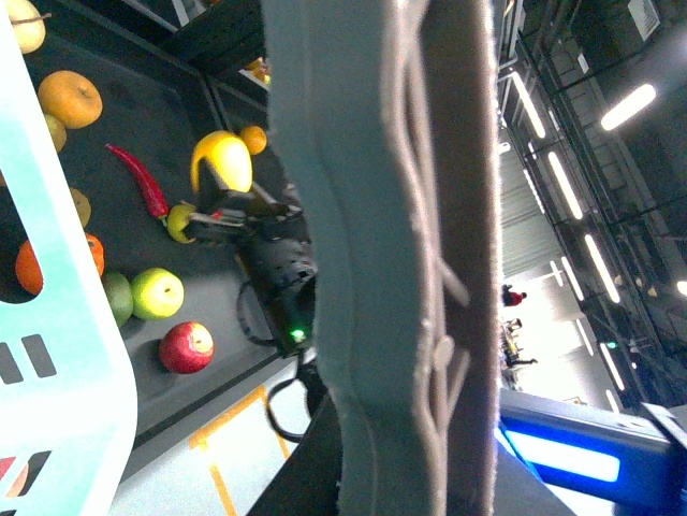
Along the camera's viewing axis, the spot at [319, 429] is 8.1 centimeters out.
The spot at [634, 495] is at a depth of 29.2 centimeters.
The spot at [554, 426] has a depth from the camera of 31.4 centimeters.
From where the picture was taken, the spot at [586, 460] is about 30.7 centimeters away.
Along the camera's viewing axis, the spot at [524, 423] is 32.2 centimeters out.
